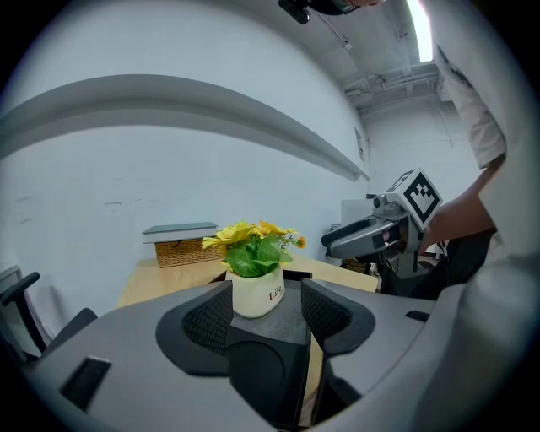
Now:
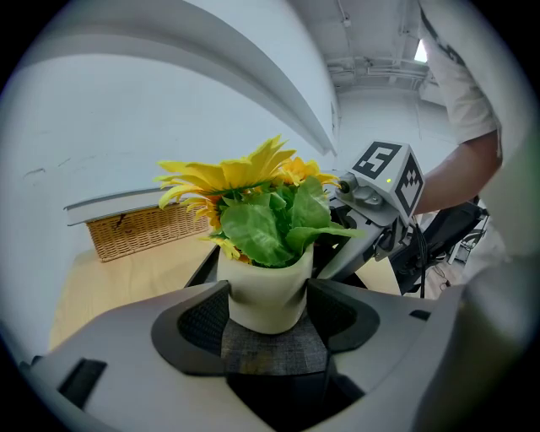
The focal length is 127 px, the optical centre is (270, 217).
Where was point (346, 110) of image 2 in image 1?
[373, 130]
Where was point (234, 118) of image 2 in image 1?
[260, 167]
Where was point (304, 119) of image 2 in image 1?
[326, 152]
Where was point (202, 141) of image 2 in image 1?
[234, 189]
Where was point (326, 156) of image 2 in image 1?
[357, 182]
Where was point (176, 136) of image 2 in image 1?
[216, 187]
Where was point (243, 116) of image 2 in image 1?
[267, 163]
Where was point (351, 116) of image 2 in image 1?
[379, 137]
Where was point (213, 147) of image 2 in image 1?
[244, 192]
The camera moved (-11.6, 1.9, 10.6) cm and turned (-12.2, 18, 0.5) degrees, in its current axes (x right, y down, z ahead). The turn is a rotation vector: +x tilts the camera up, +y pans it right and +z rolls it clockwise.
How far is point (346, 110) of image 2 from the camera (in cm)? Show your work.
Match in image 1: (373, 130)
Lens distortion: too large to triangulate
Estimated depth ≈ 210.8 cm
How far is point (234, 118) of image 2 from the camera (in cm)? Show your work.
Match in image 1: (260, 167)
Lens distortion: too large to triangulate
Estimated depth ≈ 50.9 cm
